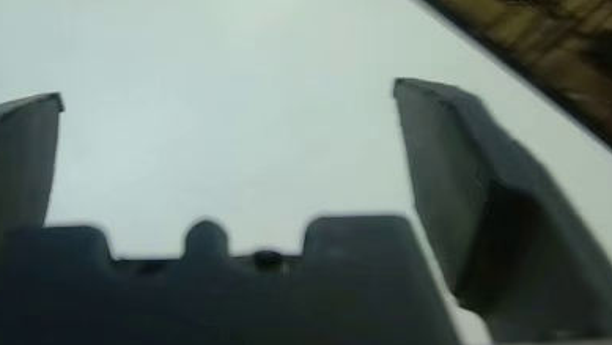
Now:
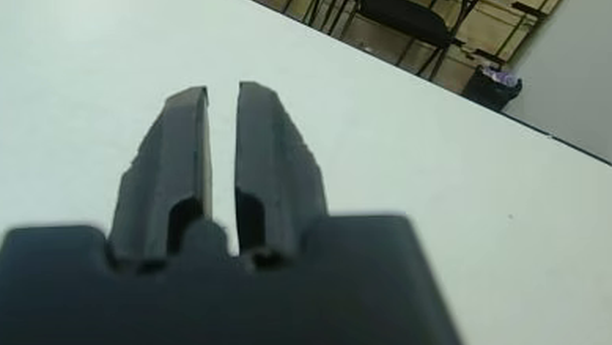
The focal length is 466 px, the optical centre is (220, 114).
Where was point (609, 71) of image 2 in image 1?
out of view
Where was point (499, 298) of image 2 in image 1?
out of view
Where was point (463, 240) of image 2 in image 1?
out of view
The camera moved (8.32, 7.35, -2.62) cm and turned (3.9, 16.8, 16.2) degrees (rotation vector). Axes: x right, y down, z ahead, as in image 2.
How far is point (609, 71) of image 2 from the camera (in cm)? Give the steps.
Match in image 1: out of view, so can't triangulate
Estimated depth ≈ 193.7 cm
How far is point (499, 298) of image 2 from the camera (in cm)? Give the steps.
Match in image 1: out of view, so can't triangulate
Estimated depth ≈ 30.1 cm
